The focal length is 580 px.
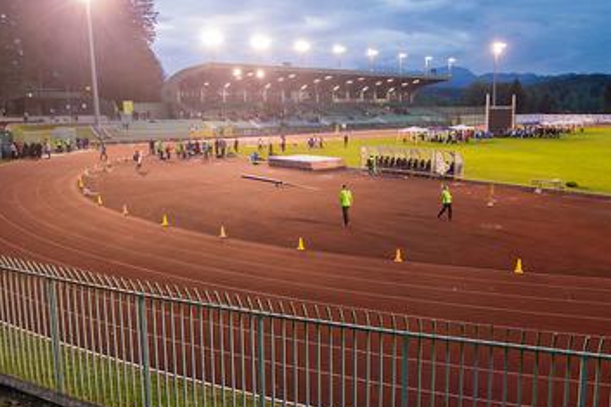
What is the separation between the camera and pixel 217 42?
2929 inches

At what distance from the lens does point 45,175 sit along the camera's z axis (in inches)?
1486

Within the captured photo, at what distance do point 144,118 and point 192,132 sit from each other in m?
11.0

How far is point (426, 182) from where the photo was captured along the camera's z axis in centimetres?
3357

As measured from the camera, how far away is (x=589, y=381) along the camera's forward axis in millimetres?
10238

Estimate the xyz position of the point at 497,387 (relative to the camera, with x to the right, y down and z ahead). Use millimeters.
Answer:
(3226, 3063, 9618)

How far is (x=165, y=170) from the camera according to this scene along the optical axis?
40253 mm

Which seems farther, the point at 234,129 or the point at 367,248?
the point at 234,129

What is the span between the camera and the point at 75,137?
57.8m

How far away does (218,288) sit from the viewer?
14896 millimetres

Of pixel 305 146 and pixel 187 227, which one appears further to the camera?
pixel 305 146

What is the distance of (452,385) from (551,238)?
37.6 feet

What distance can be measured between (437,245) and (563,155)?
107 feet

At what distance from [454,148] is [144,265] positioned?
40.4 metres

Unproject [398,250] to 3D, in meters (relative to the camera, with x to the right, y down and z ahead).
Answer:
(2.87, 1.41, 17.57)

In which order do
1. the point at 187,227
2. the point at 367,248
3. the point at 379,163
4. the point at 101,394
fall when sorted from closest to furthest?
1. the point at 101,394
2. the point at 367,248
3. the point at 187,227
4. the point at 379,163

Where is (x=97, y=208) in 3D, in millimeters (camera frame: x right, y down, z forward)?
(-9111, 207, 26325)

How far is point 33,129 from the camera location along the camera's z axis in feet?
196

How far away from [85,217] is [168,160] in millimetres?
22064

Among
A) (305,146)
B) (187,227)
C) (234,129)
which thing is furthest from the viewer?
(234,129)

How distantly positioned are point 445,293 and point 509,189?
17670 mm

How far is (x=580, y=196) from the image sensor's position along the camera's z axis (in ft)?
89.6

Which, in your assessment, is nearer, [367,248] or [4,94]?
[367,248]
